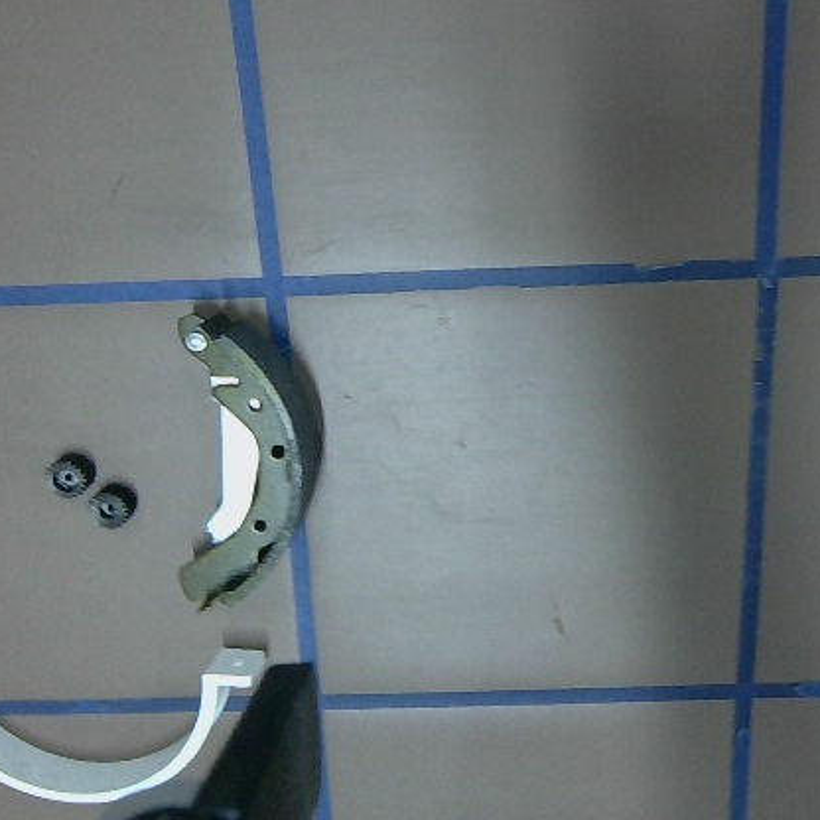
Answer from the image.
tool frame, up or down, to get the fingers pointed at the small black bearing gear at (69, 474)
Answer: Down.
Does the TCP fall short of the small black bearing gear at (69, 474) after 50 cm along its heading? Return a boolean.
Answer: False
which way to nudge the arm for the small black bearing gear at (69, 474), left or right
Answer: Left.
